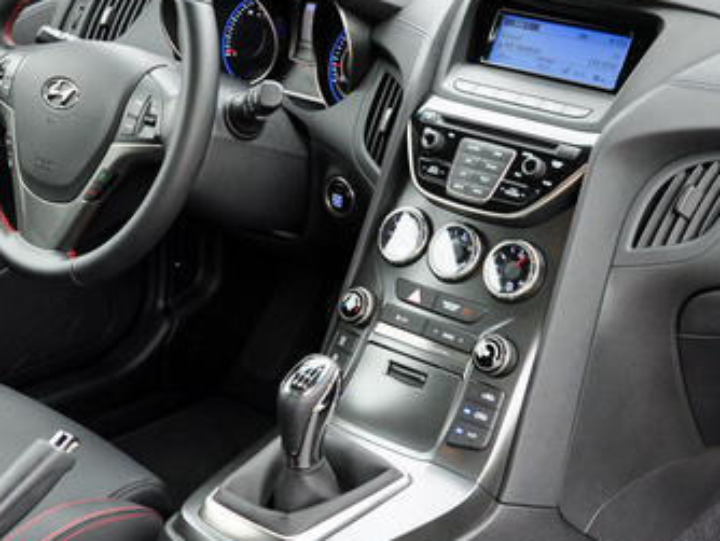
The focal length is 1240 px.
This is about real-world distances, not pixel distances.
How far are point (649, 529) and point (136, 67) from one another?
38.5 inches

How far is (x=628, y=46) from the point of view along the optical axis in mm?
1661

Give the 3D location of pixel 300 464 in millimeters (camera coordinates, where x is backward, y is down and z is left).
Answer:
(-1465, 230, 70)

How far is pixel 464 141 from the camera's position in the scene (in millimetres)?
1696

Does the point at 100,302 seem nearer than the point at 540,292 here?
No

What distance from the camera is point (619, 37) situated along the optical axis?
1674 millimetres

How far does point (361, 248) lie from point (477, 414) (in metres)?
0.33

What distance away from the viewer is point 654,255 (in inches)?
61.7

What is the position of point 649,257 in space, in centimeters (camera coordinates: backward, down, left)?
(-157, -2, -36)

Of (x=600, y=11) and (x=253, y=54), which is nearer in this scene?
(x=600, y=11)

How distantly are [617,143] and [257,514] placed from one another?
63 centimetres

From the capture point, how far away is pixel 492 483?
1546 millimetres

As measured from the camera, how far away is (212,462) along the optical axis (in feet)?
8.15

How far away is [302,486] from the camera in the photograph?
1469mm

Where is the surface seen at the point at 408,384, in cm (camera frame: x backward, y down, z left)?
(-166, 15, -6)

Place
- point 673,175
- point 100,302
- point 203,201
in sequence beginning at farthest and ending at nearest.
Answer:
1. point 100,302
2. point 203,201
3. point 673,175

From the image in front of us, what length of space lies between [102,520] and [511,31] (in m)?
0.88

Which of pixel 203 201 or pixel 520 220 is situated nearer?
pixel 520 220

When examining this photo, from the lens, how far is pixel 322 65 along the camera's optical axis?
80.3 inches

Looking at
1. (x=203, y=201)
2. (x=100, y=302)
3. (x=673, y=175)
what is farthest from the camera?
(x=100, y=302)

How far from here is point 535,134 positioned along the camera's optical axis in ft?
5.34

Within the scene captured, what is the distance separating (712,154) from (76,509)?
2.88 feet

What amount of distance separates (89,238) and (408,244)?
0.45m
